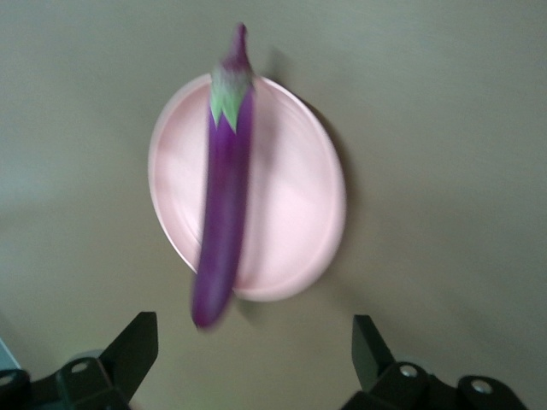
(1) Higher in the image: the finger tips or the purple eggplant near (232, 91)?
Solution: the purple eggplant near (232, 91)
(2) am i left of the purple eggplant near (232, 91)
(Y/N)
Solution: N
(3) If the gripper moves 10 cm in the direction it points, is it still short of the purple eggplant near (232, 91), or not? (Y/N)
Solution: N
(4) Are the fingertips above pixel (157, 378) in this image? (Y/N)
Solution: Y
